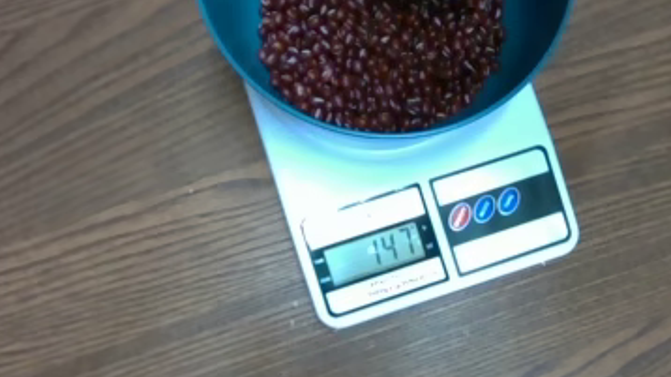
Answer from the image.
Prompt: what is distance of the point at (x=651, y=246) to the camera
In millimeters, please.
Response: 342 millimetres

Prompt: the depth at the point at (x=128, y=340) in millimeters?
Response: 345 millimetres

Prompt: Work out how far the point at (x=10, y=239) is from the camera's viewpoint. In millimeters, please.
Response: 359 millimetres

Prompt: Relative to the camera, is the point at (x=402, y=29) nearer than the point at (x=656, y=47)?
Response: yes

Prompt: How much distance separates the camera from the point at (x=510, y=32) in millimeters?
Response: 318 millimetres

